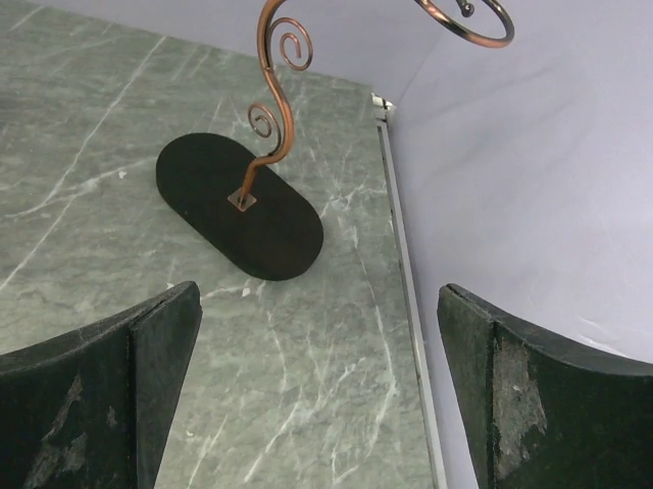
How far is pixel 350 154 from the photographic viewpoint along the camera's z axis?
587 mm

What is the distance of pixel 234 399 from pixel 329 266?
18.3 centimetres

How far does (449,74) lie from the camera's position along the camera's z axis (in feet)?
1.78

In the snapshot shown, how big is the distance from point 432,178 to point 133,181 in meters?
0.38

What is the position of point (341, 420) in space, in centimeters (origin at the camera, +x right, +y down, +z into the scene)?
(0.7, 18.2, 40.6)

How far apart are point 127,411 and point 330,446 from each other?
1.116ft

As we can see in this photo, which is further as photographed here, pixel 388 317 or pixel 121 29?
pixel 121 29

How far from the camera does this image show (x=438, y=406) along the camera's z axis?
465 millimetres

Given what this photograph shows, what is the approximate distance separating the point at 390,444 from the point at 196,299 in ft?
1.13

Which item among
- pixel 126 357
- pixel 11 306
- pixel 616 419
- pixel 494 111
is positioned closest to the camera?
pixel 616 419

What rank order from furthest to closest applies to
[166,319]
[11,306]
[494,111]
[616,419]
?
1. [494,111]
2. [11,306]
3. [166,319]
4. [616,419]

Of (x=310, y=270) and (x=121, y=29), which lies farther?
(x=121, y=29)

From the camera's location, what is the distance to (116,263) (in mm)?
403

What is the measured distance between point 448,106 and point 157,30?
0.42 meters

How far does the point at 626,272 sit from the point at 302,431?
311 mm

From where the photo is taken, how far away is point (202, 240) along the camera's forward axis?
0.45m

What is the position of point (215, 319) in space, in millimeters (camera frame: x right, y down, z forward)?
(-121, 80, 411)

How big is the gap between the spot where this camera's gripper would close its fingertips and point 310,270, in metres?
0.33

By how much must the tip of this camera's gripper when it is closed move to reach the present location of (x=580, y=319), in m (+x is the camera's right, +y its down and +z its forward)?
(0.205, 0.047, 0.177)

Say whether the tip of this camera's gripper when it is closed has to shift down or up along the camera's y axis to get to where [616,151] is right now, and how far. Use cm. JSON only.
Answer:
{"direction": "up", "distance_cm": 8.8}

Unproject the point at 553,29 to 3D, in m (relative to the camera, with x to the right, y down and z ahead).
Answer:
(0.213, -0.206, 0.385)

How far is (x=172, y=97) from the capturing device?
1.724 feet

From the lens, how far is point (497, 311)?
0.367 ft

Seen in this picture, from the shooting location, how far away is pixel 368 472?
392mm

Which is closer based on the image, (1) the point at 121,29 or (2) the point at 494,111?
(2) the point at 494,111

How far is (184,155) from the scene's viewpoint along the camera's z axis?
1.539 feet

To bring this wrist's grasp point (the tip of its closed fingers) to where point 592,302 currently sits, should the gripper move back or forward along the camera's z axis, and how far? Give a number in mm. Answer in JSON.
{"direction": "forward", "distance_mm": 168}
